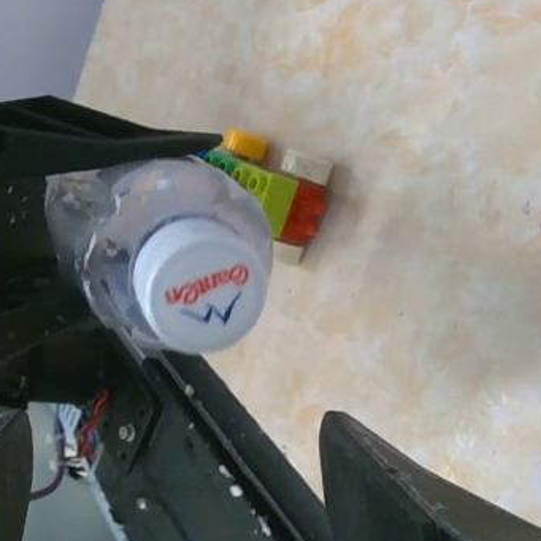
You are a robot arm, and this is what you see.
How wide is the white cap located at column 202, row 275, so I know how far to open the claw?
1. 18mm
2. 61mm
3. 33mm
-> 3
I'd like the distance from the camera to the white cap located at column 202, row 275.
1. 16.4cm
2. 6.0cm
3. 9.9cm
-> 1
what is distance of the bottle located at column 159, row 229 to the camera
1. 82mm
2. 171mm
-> 2
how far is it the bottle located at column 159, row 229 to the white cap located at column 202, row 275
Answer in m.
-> 0.018m.
